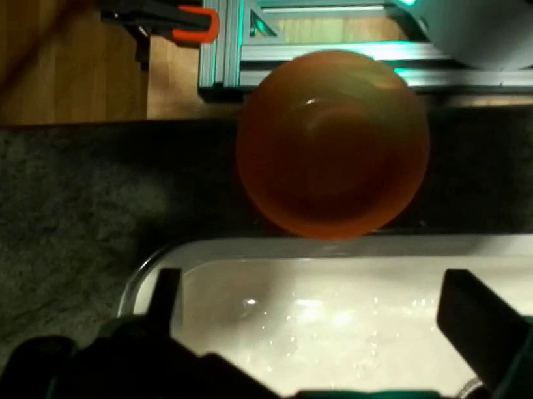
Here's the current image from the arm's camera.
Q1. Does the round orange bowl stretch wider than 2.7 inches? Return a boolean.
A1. true

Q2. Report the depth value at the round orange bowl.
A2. roughly 13.5 inches

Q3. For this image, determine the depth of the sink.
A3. roughly 13.4 inches

